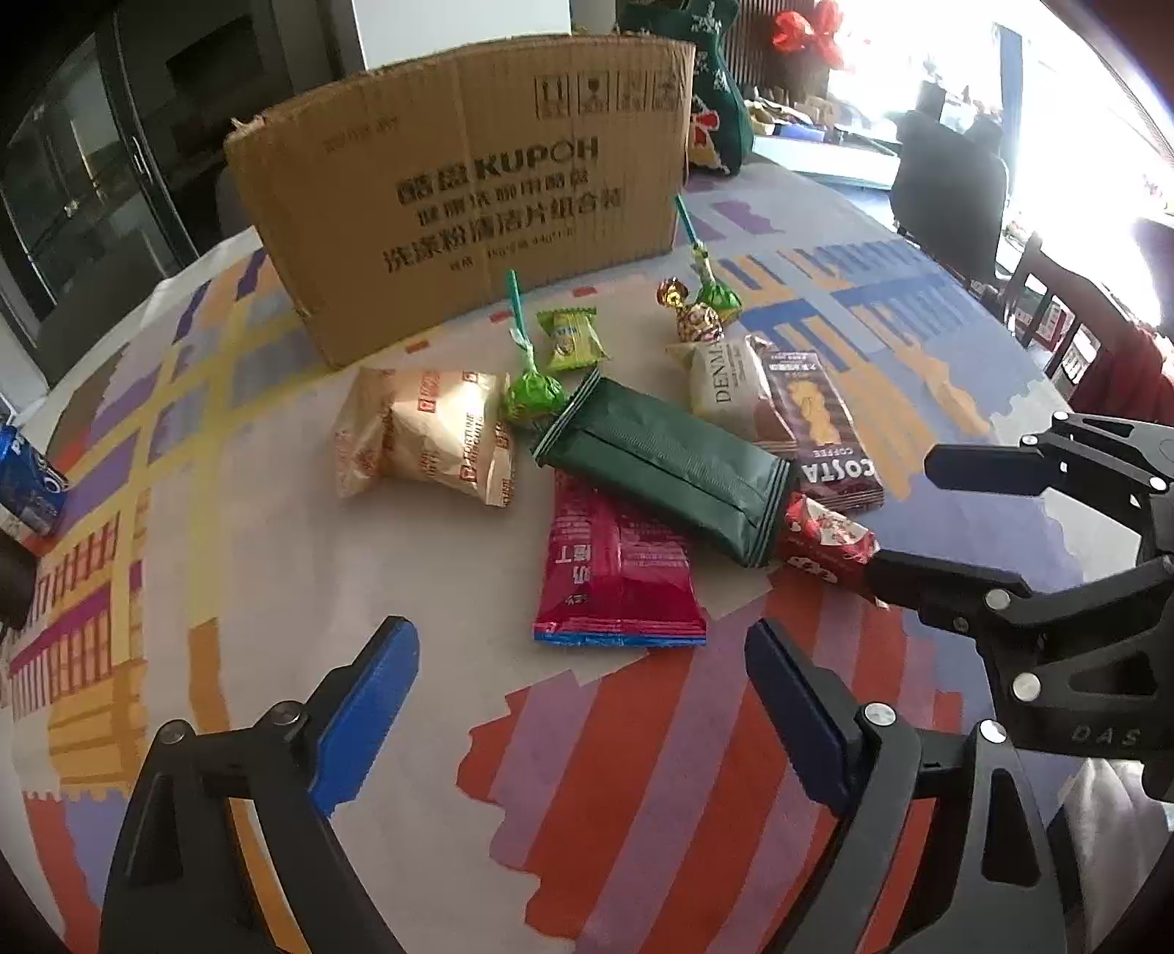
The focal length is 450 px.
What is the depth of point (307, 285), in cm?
16.8
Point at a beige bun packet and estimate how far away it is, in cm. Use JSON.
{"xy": [417, 425], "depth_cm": 15.2}
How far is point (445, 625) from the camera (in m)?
0.150
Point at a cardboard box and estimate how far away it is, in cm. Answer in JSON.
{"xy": [393, 190], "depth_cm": 15.2}
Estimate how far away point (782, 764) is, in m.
0.120
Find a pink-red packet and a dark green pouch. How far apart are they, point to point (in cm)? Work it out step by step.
Pink-red packet: at (617, 584), depth ≈ 14.1 cm
Dark green pouch: at (633, 445), depth ≈ 15.3 cm
Gap in the image plane ≈ 4.6 cm
Depth gap = 15.3 - 14.1 = 1.2 cm
Straight-line distance = √(gap in the image plane² + depth gap²) = √(4.6² + 1.2²) = 4.8 cm
